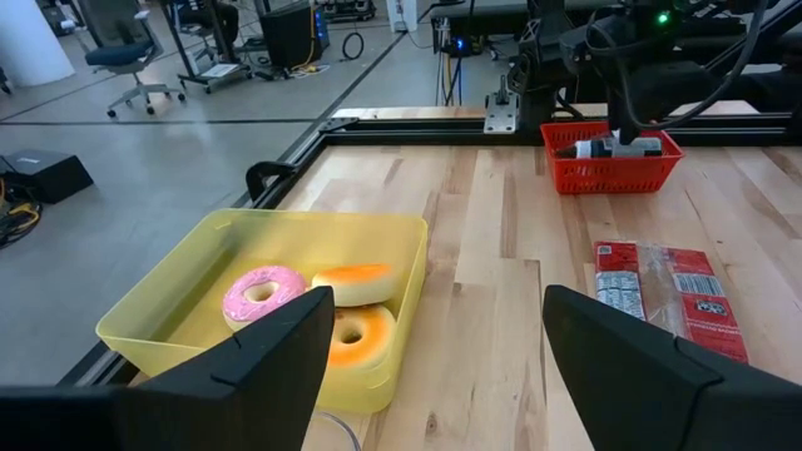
**Question:** In the camera image, which side of the pink-iced donut, right or left, is the one nearer the gripper?
**Answer:** Right

**Question:** Going to the pink-iced donut and then back again, does the gripper move rightward first, in the camera's view?
**Answer:** No

